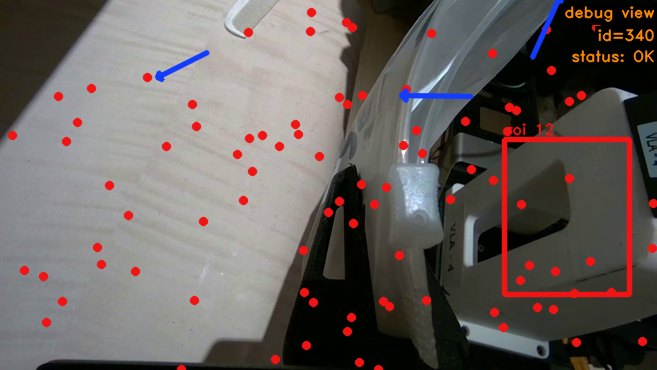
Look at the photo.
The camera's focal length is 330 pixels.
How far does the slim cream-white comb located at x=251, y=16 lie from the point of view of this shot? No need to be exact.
295mm
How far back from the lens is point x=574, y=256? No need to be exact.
233mm
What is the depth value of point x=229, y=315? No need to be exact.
195mm
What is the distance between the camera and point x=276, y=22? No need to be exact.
301mm
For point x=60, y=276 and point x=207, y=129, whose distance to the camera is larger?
point x=207, y=129
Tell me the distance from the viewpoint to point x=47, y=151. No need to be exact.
204mm
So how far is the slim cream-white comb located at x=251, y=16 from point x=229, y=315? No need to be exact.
249mm
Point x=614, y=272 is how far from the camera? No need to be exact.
204mm
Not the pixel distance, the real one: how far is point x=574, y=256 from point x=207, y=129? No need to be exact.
276mm
